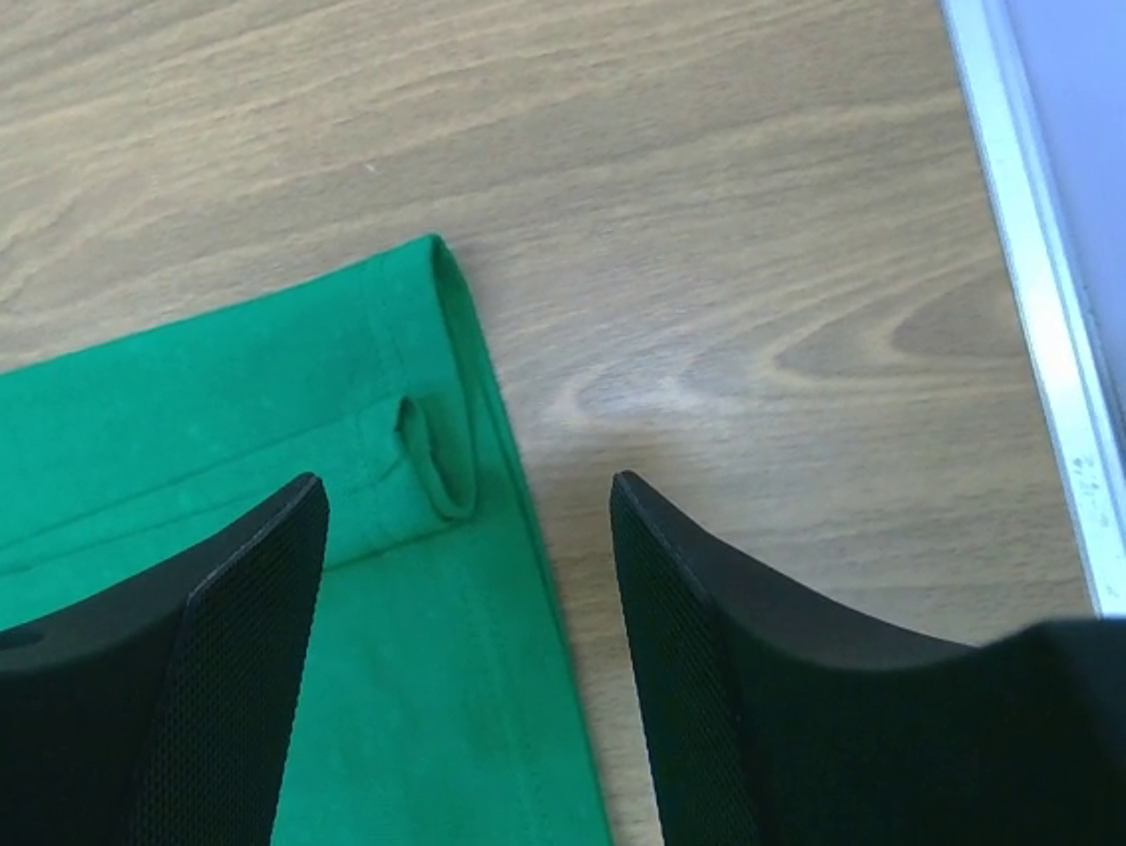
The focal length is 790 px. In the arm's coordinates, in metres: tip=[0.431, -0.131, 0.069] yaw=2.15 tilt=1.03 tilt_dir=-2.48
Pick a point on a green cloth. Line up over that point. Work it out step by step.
Green cloth: pixel (14, 492)
Going straight down, the gripper lands at: (501, 495)
Gap right in the image: about -0.137 m
Gap up in the image: about 0.002 m
Image right, in the arm's axes = (cos(yaw), sin(yaw)) = (cos(2.15), sin(2.15)) = (-0.547, 0.837)
Image up, in the arm's axes = (-sin(yaw), cos(yaw)) = (-0.837, -0.547)
Move = gap right * image right + gap up * image up = -0.137 * (-0.547, 0.837) + 0.002 * (-0.837, -0.547) = (0.073, -0.116) m
New position = tip + move = (0.431, -0.131) + (0.073, -0.116) = (0.504, -0.247) m
Distance to move = sqrt(0.073^2 + (-0.116)^2) = 0.137 m
Lined up to begin with (within 0.02 m)? 0.137 >= 0.02, so no
